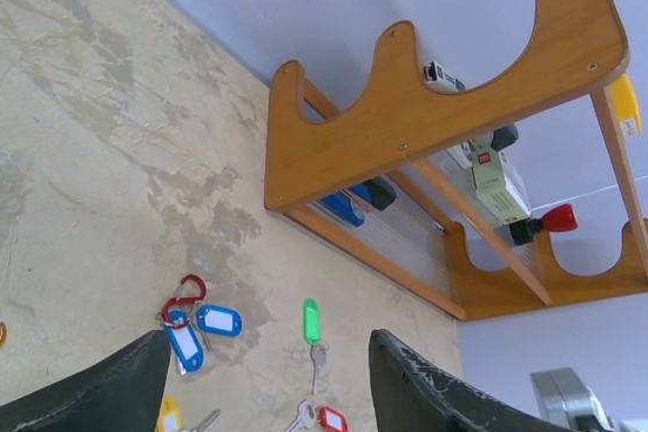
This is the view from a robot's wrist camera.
Q1. relative to the red clip at (186,301), is the red-tagged silver key at (303,413) down or up in the photo
1) up 2) down
A1. 2

Q2. Does the green-tagged silver key at (318,355) sit right of your fingertips?
1) No 2) Yes
A2. 2

Q3. Select left or right: which side of the hand is the red-tagged silver key at (303,413) on in the photo?
1) left 2) right
A3. 2

Q4. Can you tell me if the red-tagged silver key at (303,413) is right or left of the red clip at (186,301) in this shot?
1) right 2) left
A4. 1

Q5. If the gripper were moved 6 centimeters forward, would its fingertips pass beyond the red clip at (186,301)?
1) Yes 2) No
A5. 2

